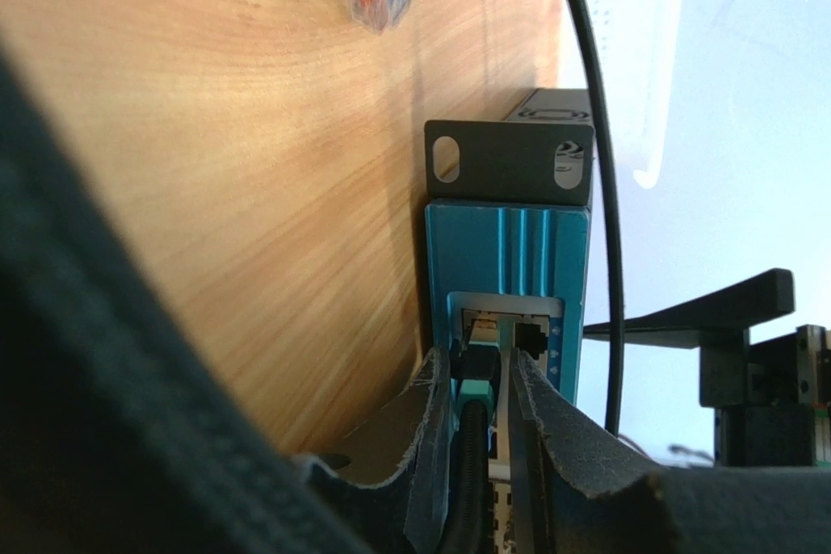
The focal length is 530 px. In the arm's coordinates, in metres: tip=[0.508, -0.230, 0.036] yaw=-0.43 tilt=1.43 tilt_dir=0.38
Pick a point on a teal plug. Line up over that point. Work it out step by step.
Teal plug: at (476, 390)
Spot straight below the gripper: (485, 362)
Offset right in the image ~ -0.022 m
Offset up in the image ~ -0.001 m
Image right, in the arm's axes = (cos(yaw), sin(yaw)) = (cos(-0.43), sin(-0.43)) = (0.909, -0.417)
Image up, in the arm's axes = (-sin(yaw), cos(yaw)) = (0.417, 0.909)
Move = offset right * image right + offset up * image up = -0.022 * (0.909, -0.417) + (-0.001) * (0.417, 0.909) = (-0.020, 0.008) m
New position = tip + move = (0.508, -0.230) + (-0.020, 0.008) = (0.488, -0.222) m
Distance to move = sqrt((-0.020)**2 + 0.008**2) = 0.022 m
Lined up before moving (within 0.02 m)? 0.022 >= 0.02, so no
